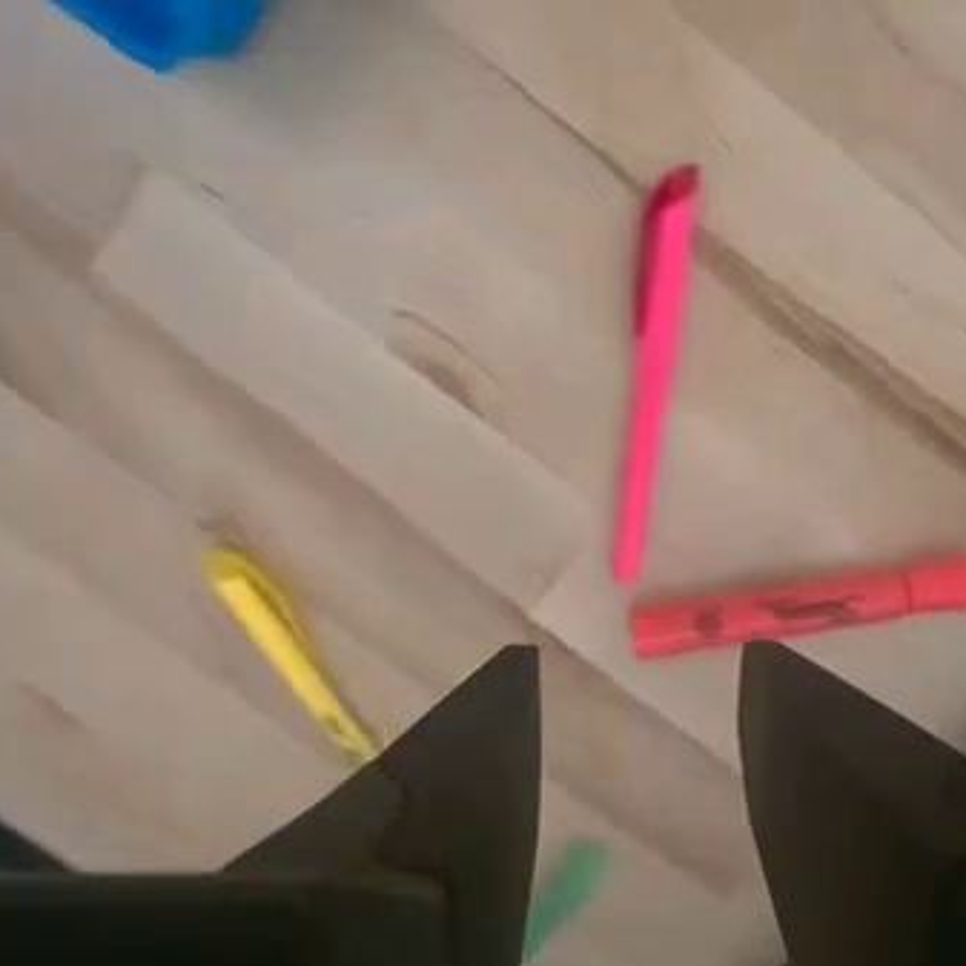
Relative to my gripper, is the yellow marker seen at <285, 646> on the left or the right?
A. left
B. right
A. left
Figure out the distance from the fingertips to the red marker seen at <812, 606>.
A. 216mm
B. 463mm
A. 216mm
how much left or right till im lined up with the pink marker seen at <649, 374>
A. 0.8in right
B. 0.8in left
A. 0.8in right
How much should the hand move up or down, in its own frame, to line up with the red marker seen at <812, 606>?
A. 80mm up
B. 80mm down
B. 80mm down
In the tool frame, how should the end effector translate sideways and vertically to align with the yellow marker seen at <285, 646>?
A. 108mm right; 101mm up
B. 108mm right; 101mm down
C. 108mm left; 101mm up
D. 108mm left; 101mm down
D. 108mm left; 101mm down
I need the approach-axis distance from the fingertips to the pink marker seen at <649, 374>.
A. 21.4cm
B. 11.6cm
A. 21.4cm
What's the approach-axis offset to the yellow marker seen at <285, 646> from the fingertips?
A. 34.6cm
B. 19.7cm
B. 19.7cm
